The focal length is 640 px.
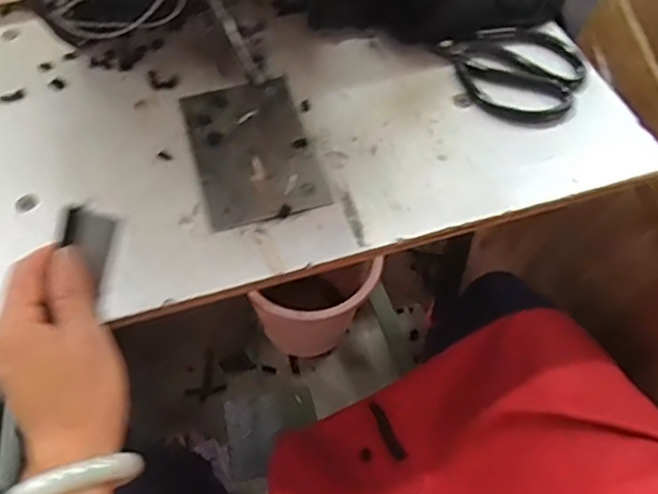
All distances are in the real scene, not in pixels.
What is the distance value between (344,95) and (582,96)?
192 mm

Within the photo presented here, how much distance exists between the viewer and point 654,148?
0.51 meters

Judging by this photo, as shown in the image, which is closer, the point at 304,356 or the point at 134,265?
the point at 134,265

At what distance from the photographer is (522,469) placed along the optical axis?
0.52 meters

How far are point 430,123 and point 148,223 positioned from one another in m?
0.24

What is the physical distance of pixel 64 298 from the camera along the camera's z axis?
35.7 cm

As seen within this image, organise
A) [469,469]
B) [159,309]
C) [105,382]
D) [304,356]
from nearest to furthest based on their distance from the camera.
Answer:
[105,382], [159,309], [469,469], [304,356]

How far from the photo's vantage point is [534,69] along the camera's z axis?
0.54m

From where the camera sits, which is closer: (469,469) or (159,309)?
(159,309)

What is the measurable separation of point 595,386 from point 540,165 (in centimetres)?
18.8

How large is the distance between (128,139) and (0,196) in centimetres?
10.7

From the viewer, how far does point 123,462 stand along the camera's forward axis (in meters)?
0.35

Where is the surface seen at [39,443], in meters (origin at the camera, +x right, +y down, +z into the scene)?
(-0.154, 0.105, 0.334)

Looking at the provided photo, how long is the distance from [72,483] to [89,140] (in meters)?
0.28

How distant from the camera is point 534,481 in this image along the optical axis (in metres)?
0.51

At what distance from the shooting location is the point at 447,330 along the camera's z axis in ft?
2.44

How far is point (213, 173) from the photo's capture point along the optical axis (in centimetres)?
48.5

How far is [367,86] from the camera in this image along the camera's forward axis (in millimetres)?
545

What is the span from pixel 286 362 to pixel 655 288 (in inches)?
25.11

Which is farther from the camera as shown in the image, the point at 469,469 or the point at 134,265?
the point at 469,469

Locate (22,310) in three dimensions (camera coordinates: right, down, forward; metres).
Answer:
(-0.171, 0.036, 0.346)

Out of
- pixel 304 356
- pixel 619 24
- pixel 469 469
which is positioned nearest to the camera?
pixel 469 469

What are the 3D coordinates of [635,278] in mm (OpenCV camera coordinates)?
(293, 29, 642)
